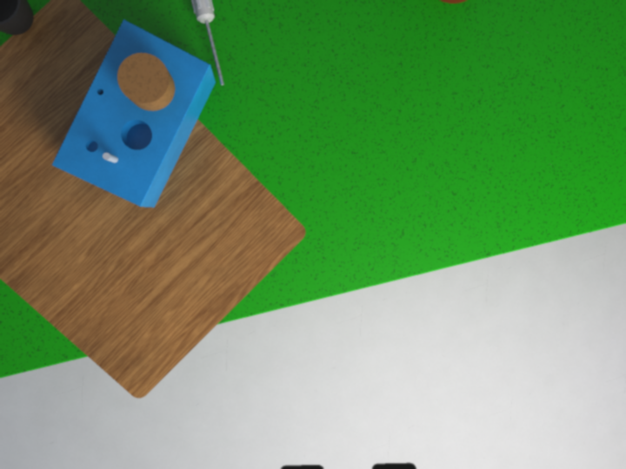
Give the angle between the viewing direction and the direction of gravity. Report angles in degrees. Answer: roughly 8°
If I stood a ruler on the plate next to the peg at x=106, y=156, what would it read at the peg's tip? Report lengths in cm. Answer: roughly 2.5 cm
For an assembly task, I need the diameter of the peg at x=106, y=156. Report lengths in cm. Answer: roughly 0.7 cm
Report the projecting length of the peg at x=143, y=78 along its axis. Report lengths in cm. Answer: roughly 3.2 cm
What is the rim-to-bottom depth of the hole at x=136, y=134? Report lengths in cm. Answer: roughly 2.0 cm
